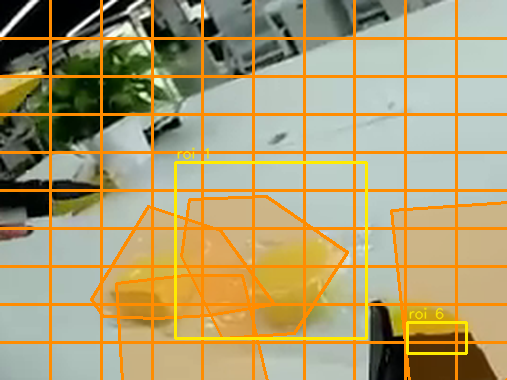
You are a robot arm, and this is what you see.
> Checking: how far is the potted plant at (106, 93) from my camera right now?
approximately 87.2 centimetres
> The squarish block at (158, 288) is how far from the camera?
approximately 39.9 centimetres
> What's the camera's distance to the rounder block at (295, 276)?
approximately 33.0 centimetres
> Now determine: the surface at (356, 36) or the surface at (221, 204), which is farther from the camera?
the surface at (356, 36)
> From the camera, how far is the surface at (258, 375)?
approximately 30.2 centimetres
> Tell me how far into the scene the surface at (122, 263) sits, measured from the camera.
approximately 57.1 centimetres
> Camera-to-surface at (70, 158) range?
approximately 157.3 centimetres
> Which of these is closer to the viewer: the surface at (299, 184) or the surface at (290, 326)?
the surface at (290, 326)
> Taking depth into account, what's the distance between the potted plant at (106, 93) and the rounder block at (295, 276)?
approximately 72.6 centimetres
